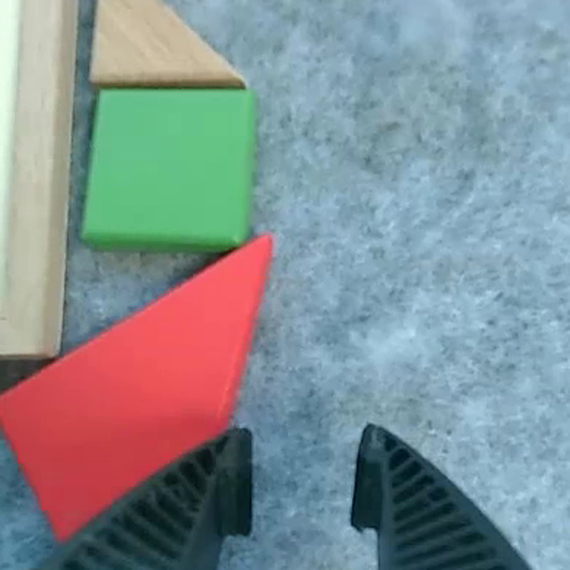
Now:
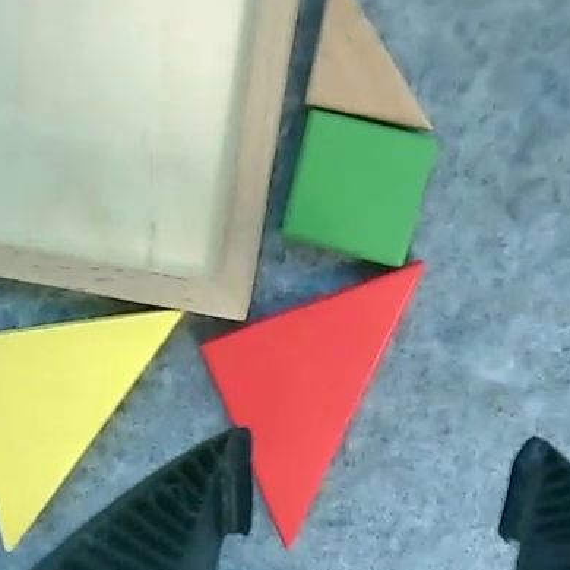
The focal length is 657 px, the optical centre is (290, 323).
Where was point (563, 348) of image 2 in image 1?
[489, 322]
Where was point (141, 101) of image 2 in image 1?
out of view
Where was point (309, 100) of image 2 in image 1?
[93, 79]
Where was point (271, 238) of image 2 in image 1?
[79, 256]
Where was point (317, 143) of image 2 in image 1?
[110, 125]
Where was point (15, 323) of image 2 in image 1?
out of view
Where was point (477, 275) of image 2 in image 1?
[349, 250]
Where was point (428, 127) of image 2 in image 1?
[241, 82]
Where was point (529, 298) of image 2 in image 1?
[424, 266]
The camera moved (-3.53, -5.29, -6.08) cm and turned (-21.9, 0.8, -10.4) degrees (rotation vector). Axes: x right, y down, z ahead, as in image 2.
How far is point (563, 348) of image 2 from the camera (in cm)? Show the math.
Same point in image 1: (489, 322)
Lens distortion: small
With the camera's turn undone = (489, 322) rotated by (21.9, -0.8, 10.4) degrees = (512, 99)
Disparity in y = 99 − 348 = -249 px
Pixels from centre = 99 − 323 = -224 px
Depth = (focal length × move down − pixels from centre × move ahead) / disparity = (657 × (-5.29) − (-224) × (-6.08)) / (-249) = (-3475.53 − 1361.92) / (-249) = -4837.45 / (-249) = 19.4 cm
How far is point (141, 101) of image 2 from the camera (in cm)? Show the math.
Same point in image 1: out of view, so can't triangulate
Depth ≈ 18.3 cm
